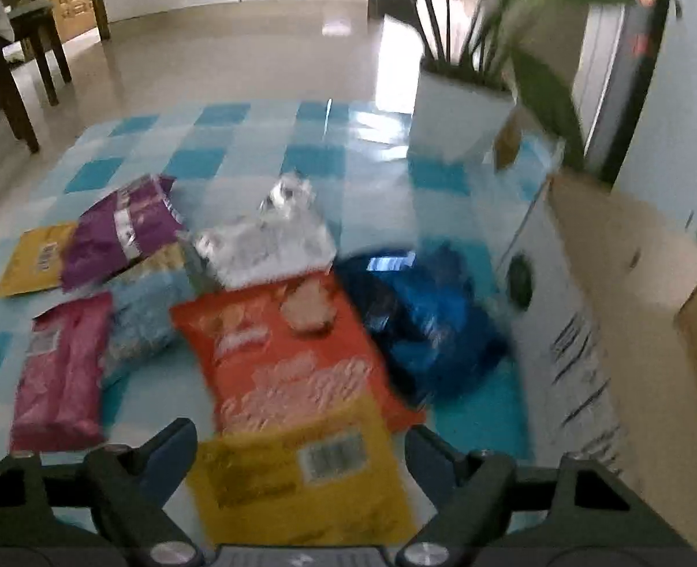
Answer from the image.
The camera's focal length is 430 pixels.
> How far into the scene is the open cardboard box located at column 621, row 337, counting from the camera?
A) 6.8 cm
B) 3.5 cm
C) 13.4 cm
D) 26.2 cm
D)
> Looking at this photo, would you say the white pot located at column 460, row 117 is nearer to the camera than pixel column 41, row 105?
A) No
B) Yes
B)
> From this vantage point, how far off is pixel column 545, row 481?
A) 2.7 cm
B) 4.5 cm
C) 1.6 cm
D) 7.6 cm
D)
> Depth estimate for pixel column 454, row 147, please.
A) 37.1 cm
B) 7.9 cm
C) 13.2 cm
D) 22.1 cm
A)
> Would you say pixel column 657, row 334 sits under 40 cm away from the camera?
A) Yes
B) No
A)
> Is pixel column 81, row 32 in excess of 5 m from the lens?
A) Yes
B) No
B)
